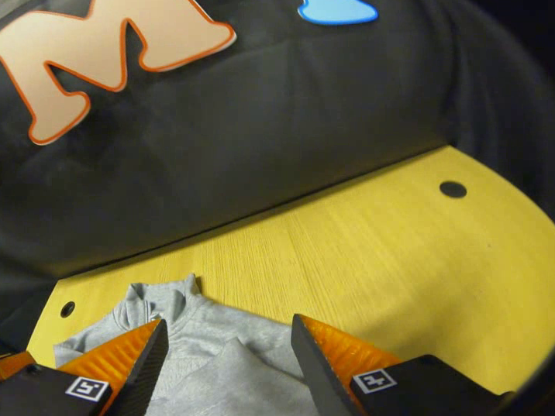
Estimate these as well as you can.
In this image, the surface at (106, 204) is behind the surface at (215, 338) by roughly 78 mm.
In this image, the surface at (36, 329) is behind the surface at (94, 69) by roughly 103 mm.
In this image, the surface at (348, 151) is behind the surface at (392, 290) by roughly 108 mm.
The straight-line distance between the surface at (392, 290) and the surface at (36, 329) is 768 mm.
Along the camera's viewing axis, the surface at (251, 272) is 381 mm out.
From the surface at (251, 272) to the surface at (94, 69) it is 421 mm.
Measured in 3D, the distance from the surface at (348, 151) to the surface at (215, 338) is 369 mm.
